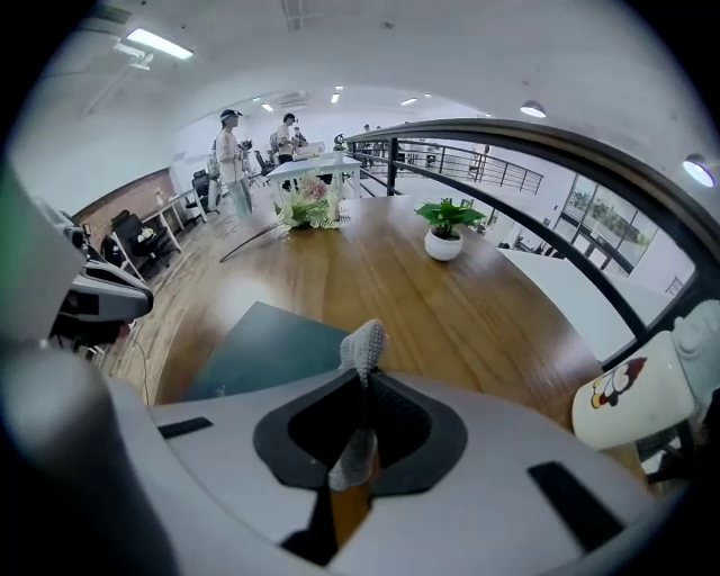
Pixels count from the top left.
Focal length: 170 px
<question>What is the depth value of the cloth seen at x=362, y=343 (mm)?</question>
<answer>104 millimeters, roughly.</answer>
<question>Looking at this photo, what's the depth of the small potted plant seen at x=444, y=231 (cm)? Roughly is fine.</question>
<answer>Its depth is about 25 centimeters.</answer>
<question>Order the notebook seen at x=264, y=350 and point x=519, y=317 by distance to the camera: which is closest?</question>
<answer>the notebook seen at x=264, y=350</answer>
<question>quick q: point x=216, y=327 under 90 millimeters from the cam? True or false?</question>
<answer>false</answer>
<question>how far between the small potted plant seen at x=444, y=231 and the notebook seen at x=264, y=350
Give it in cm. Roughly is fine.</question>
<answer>approx 29 centimeters</answer>
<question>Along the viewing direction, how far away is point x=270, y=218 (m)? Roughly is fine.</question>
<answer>The camera is 0.44 meters from point x=270, y=218.</answer>
